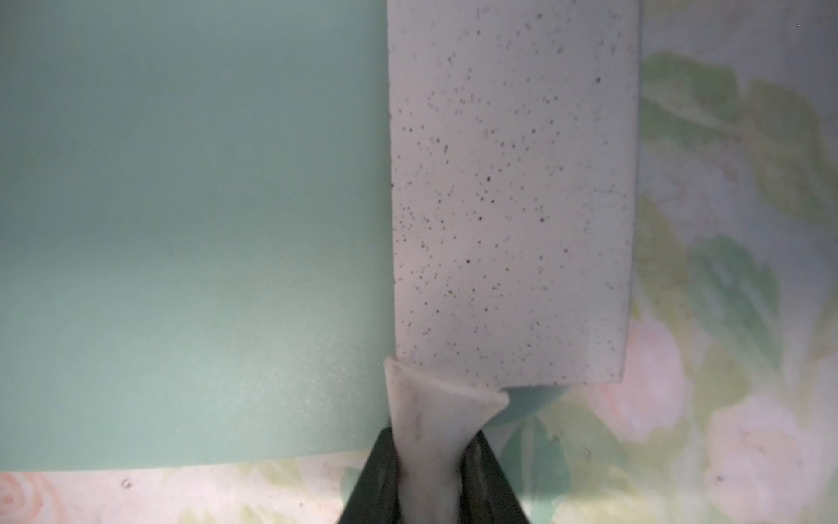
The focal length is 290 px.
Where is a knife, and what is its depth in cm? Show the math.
Position in the image: (513, 190)
Edge pixels: (394, 261), (631, 262)
Size in the image = sqrt((631 - 394)^2 + (262 - 261)^2) = 237 px
True size ≈ 6.8 cm
Depth = focal length * true size / size in the image = 290 * 6.8 / 237 = 8.3 cm
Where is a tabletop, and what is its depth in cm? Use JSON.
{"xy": [726, 227], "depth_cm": 8.8}
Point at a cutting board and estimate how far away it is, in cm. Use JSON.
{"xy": [182, 227], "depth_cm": 9.4}
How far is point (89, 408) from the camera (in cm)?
10.5
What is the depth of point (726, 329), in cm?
9.2
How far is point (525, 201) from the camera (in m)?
0.084
